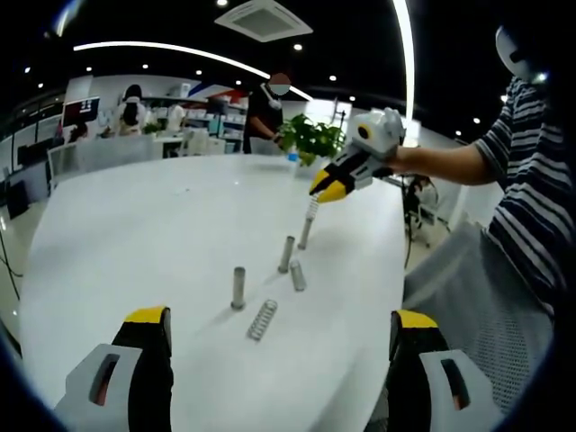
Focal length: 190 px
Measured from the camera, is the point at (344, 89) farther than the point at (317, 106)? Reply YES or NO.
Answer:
NO
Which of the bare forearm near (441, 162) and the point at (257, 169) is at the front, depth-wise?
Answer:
the bare forearm near (441, 162)
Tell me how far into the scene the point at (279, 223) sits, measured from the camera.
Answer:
42.5 cm
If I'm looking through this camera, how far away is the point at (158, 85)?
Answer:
287.3 cm
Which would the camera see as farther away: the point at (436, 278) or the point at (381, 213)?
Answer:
the point at (381, 213)
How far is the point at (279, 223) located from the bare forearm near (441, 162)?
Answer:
37.6 cm
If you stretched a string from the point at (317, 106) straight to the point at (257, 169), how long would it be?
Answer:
481.2 cm
